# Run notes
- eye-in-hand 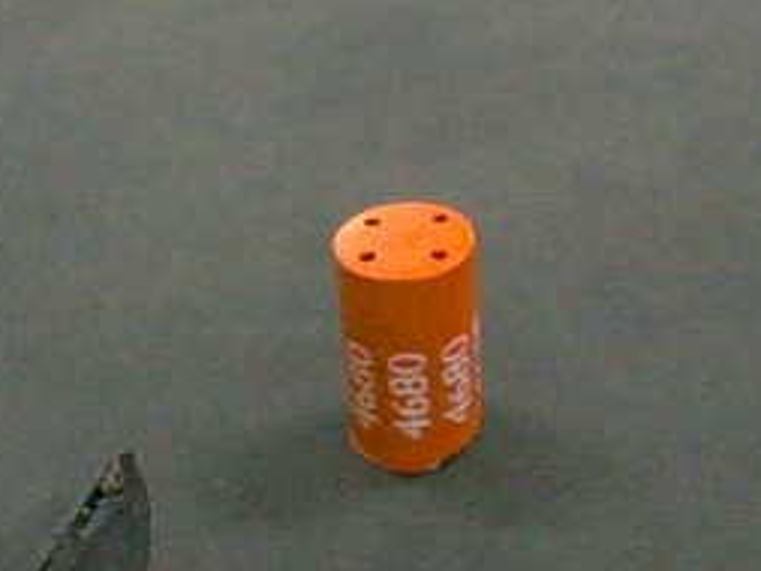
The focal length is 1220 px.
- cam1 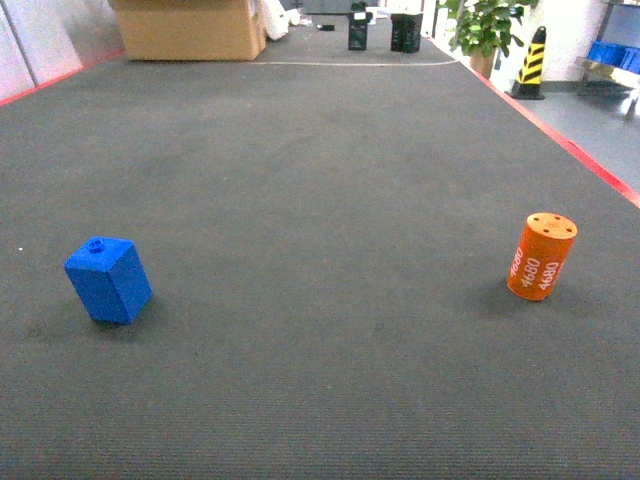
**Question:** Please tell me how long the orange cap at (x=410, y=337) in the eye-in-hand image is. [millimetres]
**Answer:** 90mm.

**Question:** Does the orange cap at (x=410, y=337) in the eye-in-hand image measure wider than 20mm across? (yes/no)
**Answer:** Yes.

